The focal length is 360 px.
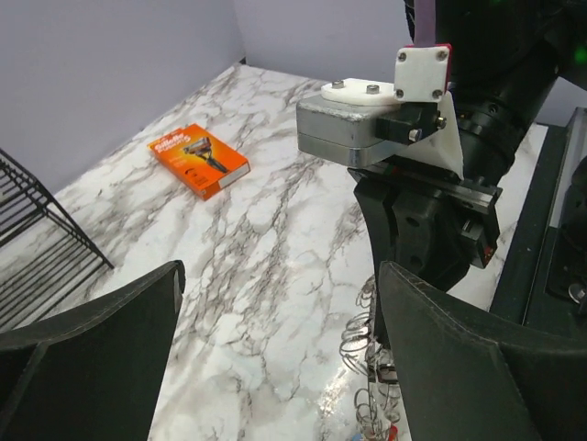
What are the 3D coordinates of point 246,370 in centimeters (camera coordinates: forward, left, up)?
(39.8, 5.5, -16.2)

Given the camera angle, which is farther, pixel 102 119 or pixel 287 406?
pixel 102 119

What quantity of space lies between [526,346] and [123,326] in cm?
9.5

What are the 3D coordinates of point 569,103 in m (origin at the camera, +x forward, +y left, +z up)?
(0.623, -0.479, 0.213)

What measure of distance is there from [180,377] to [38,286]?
0.273 m

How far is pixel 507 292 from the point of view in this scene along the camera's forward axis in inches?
16.72

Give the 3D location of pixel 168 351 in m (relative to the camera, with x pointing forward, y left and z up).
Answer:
(0.131, 0.047, -0.046)

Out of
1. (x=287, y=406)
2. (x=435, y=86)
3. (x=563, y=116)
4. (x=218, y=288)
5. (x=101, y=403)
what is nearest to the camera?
(x=101, y=403)

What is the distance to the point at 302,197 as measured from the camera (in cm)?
56.6

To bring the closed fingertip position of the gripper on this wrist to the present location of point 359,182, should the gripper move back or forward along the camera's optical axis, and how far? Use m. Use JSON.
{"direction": "forward", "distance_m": 0.055}

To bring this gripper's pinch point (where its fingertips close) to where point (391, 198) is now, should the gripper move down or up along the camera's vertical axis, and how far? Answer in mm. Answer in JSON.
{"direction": "up", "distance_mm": 33}

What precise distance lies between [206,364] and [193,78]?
664 millimetres

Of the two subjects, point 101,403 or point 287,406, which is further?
point 287,406

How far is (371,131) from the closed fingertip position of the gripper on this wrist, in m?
0.067

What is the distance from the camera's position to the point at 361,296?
440 millimetres

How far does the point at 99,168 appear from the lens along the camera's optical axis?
67.9 centimetres

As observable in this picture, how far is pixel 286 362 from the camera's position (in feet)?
1.309

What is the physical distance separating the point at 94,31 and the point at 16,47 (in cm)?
12.9

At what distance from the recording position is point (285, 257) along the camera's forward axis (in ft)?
1.618

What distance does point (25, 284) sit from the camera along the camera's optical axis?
20.17 inches

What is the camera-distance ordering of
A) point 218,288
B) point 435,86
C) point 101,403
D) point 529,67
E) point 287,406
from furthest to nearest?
1. point 218,288
2. point 287,406
3. point 529,67
4. point 435,86
5. point 101,403

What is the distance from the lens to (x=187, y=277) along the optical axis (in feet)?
1.608

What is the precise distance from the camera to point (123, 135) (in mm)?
727

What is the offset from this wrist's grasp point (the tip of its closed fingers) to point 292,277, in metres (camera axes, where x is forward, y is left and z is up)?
(0.321, -0.001, -0.050)

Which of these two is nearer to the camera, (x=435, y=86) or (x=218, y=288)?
(x=435, y=86)

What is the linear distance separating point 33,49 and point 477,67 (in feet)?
2.108

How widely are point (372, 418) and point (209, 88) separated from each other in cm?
75.6
